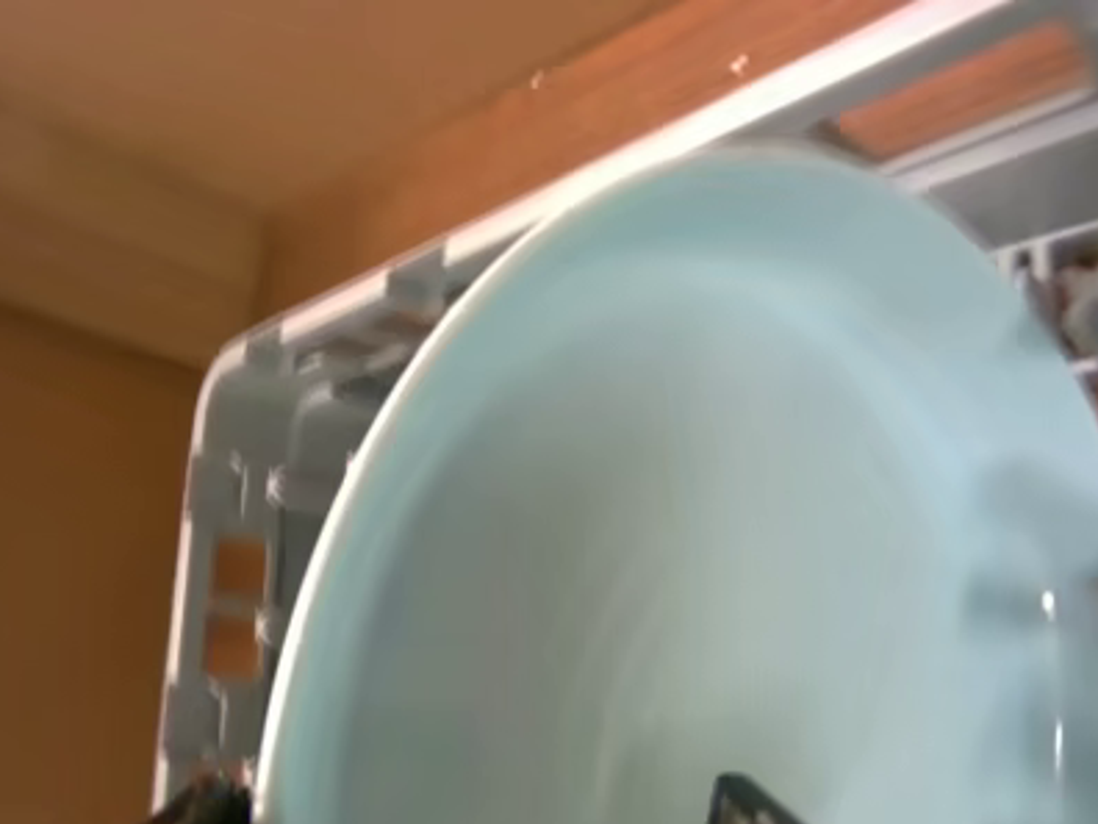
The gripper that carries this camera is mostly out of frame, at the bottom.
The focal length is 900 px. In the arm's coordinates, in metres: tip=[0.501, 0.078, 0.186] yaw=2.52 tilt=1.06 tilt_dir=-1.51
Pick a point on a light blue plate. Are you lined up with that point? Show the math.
Light blue plate: pixel (655, 642)
Going straight down, the gripper lands at: (1058, 793)
Gap right in the picture ~ -0.007 m
Gap up in the picture ~ 0.024 m
Picture right, in the arm's axes = (cos(yaw), sin(yaw)) = (cos(2.52), sin(2.52)) = (-0.813, 0.582)
Picture up, in the arm's axes = (-sin(yaw), cos(yaw)) = (-0.582, -0.813)
Move = gap right * picture right + gap up * picture up = -0.007 * (-0.813, 0.582) + 0.024 * (-0.582, -0.813) = (-0.008, -0.024) m
Goal = tip + move = (0.501, 0.078) + (-0.008, -0.024) = (0.493, 0.054) m
Length of the move = sqrt((-0.008)**2 + (-0.024)**2) = 0.025 m
Lined up (within 0.02 m)? 0.025 >= 0.02, so no
